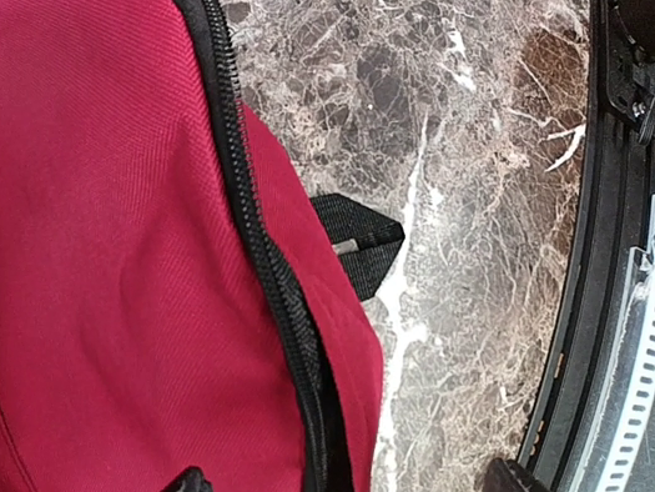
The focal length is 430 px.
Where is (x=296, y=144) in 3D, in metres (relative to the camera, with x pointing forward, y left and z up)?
(0.216, 0.016, 0.052)

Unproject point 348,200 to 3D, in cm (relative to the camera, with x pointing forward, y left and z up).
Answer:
(21.6, -1.1, 2.3)

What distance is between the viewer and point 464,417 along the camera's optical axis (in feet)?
0.73

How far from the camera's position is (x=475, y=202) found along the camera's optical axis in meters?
0.23

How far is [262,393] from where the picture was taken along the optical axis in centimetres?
11.0

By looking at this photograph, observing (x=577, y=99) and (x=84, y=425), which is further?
(x=577, y=99)

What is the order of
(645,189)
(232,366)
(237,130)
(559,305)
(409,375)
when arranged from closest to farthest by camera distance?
(237,130) → (232,366) → (409,375) → (559,305) → (645,189)

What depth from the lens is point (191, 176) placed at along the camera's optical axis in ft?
0.30

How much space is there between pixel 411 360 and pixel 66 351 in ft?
0.55

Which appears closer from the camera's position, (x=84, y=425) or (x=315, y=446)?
(x=315, y=446)

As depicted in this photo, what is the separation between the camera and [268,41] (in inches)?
8.56

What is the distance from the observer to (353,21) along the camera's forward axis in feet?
0.75

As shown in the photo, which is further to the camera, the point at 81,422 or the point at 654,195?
the point at 654,195

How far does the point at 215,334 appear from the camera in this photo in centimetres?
10.6

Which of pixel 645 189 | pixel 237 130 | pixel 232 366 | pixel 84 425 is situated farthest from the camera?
pixel 645 189

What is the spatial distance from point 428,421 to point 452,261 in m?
0.09

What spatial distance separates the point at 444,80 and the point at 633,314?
8.24 inches

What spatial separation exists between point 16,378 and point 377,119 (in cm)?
22.6

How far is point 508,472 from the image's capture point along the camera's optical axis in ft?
0.26

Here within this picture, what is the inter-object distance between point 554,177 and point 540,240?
0.04 metres

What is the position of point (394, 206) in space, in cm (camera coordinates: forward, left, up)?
(22.3, -3.5, 2.1)

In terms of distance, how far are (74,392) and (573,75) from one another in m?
0.36

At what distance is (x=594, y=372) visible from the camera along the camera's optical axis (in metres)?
0.24
